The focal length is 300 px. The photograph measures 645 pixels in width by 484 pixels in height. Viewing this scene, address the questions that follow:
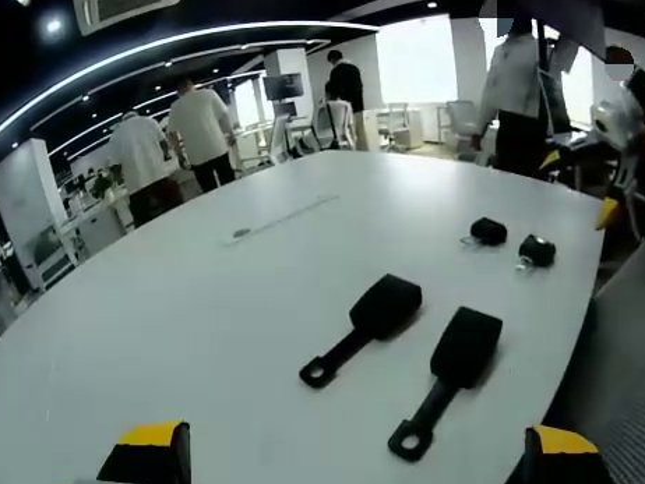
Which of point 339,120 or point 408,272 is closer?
point 408,272

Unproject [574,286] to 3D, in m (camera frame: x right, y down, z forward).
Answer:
(0.332, 0.047, 0.286)

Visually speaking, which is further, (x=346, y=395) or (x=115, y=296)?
(x=115, y=296)

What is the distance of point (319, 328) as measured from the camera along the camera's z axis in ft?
1.078

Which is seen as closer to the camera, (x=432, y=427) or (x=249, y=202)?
(x=432, y=427)

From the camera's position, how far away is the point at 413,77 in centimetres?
416.6

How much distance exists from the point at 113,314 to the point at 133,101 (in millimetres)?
6694

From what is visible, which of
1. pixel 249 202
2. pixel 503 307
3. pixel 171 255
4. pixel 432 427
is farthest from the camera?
pixel 249 202

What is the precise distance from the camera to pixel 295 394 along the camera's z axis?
0.833ft

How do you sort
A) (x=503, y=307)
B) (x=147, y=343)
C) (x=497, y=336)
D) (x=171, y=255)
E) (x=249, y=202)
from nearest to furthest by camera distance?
(x=497, y=336) < (x=503, y=307) < (x=147, y=343) < (x=171, y=255) < (x=249, y=202)

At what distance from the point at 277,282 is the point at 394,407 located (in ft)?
0.845

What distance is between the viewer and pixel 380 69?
14.968 feet

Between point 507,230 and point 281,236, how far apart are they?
1.323 ft

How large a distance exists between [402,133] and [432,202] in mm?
3762

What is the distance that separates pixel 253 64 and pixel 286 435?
265.08 inches

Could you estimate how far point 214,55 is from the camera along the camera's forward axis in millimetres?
4575

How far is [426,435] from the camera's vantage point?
18.6cm

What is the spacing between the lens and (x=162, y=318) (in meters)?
0.410

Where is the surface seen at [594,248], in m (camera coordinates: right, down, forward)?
(0.448, -0.009, 0.342)

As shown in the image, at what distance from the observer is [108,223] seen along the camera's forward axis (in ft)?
8.520

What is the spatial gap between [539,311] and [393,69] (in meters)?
5.214

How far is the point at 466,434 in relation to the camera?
17.9 cm

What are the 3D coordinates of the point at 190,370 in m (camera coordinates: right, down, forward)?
(-0.161, 0.145, 0.305)
